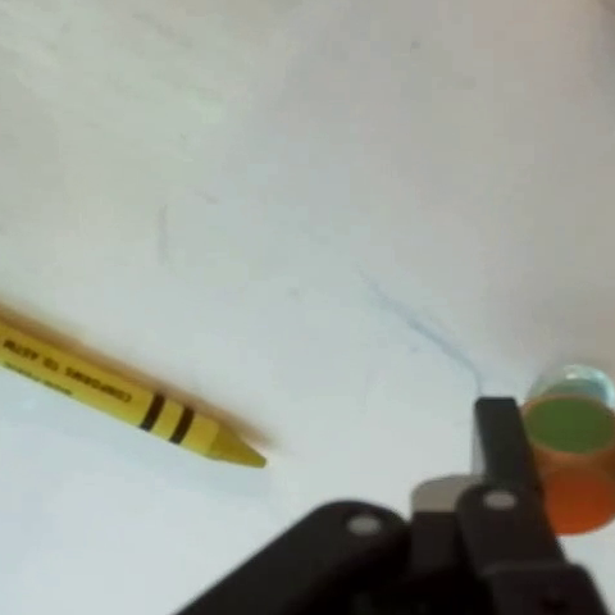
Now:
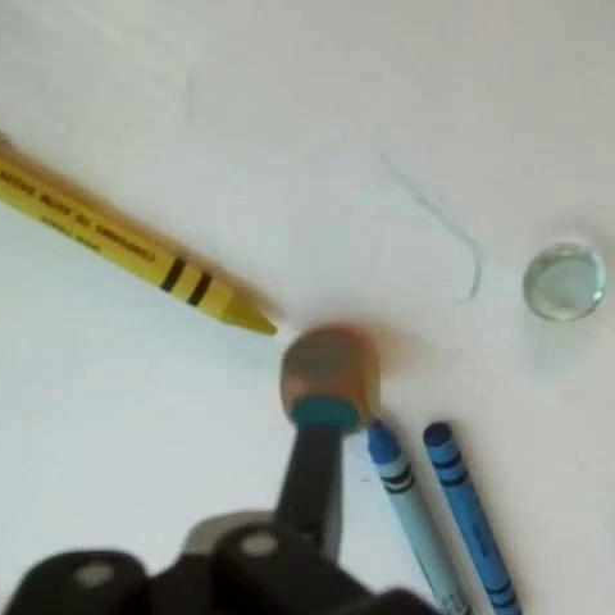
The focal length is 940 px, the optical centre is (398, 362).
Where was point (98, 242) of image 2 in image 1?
[68, 386]
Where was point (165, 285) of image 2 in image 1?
[145, 424]
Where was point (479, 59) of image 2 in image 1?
[474, 185]
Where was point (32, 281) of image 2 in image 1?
[1, 422]
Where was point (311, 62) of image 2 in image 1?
[292, 194]
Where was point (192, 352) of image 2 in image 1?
[176, 491]
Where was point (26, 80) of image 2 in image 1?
out of view
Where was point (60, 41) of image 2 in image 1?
[17, 183]
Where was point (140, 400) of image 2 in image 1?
[123, 534]
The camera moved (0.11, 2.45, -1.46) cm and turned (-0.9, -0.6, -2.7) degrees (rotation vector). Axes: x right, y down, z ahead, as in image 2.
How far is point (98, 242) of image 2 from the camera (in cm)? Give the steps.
Match in image 1: (68, 386)
Lens distortion: small
Corrected for the turn = (68, 386) rotated by (0.9, 0.6, 2.7) degrees = (79, 356)
Parallax in y = 356 - 242 = 114 px
Pixels from centre = 356 - 362 = -6 px
Depth = (focal length * move down - pixels from centre * move ahead) / parallax = (940 * 2.45 - (-6) * (-1.46)) / 114 = (2303 - 8.76) / 114 = 2294.24 / 114 = 20.1 cm
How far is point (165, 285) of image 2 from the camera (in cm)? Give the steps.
Match in image 1: (145, 424)
Lens distortion: small
Corrected for the turn = (145, 424) rotated by (0.9, 0.6, 2.7) degrees = (153, 397)
Parallax in y = 397 - 285 = 112 px
Pixels from centre = 397 - 362 = 35 px
Depth = (focal length * move down - pixels from centre * move ahead) / parallax = (940 * 2.45 - 35 * (-1.46)) / 112 = (2303 - (-51.1)) / 112 = 2354.1 / 112 = 21.0 cm
